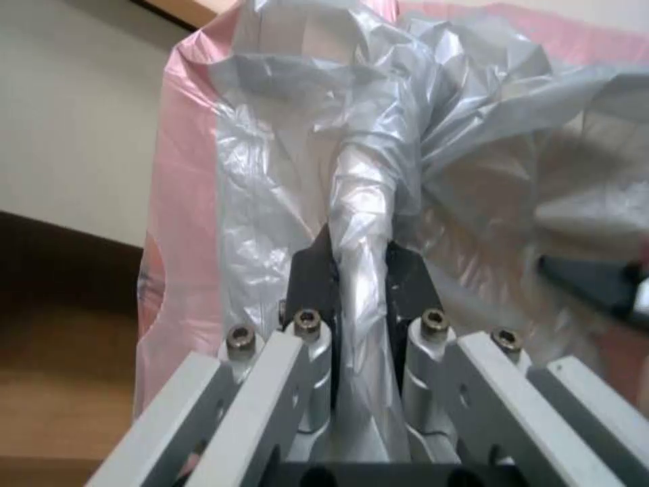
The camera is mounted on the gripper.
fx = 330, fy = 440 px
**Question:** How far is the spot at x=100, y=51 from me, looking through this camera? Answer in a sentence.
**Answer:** The spot at x=100, y=51 sits about 222 mm away.

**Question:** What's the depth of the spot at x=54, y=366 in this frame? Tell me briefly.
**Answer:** About 422 mm from the camera.

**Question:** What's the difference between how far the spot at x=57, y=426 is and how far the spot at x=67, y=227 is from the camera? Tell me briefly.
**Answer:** Around 117 mm deeper.

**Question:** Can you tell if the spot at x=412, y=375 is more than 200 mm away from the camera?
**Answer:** No

